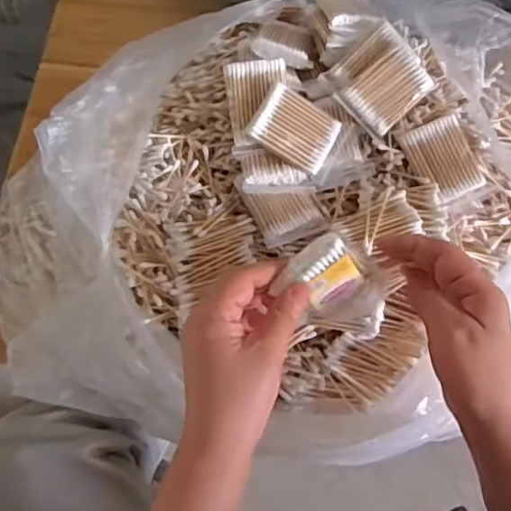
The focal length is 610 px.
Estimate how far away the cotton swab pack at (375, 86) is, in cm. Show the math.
Endpoints: (344, 108), (411, 47)
Real size ≈ 8.3 cm
Size in the image = √((411 − 344)² + (108 − 47)²) = 91 px
Depth = focal length × real size / size in the image = 610 × 8.3 / 91 = 55.6 cm
